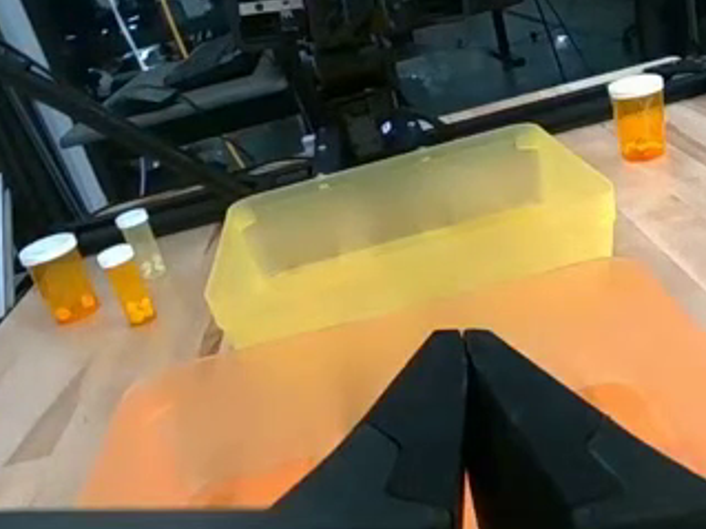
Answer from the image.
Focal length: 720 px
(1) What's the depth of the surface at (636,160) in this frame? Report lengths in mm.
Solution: 608
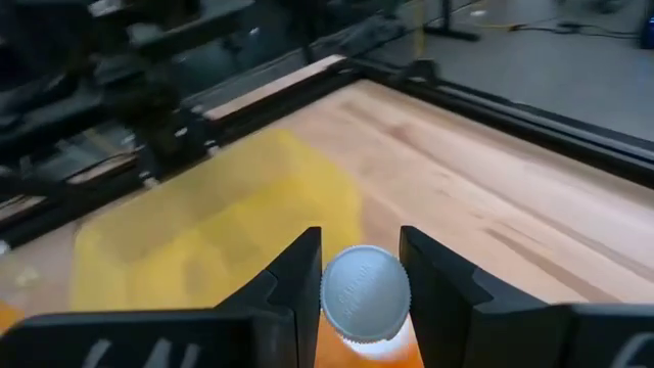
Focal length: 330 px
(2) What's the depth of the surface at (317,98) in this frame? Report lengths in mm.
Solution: 609
